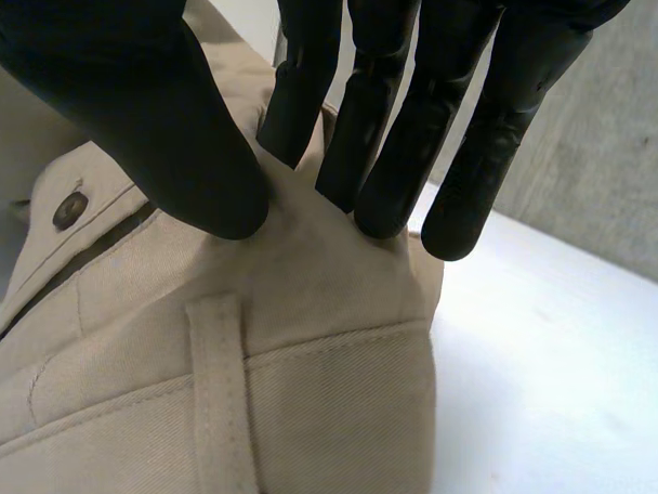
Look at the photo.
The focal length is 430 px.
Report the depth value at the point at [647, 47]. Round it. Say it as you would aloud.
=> fifty centimetres
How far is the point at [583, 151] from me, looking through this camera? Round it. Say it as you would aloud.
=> fifty-six centimetres
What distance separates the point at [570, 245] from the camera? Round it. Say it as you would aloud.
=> fifty-seven centimetres
